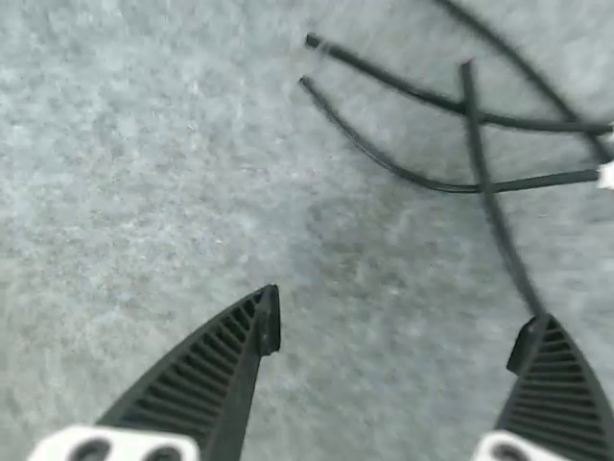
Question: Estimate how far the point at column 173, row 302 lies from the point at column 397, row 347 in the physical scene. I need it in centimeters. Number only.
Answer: 9.1

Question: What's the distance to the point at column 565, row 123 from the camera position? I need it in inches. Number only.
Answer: 7.1

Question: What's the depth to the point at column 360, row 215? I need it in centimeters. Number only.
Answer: 17.7

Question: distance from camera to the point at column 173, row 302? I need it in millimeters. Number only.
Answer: 171

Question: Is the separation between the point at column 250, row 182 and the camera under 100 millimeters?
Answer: No

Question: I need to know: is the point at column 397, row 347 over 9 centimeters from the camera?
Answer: Yes

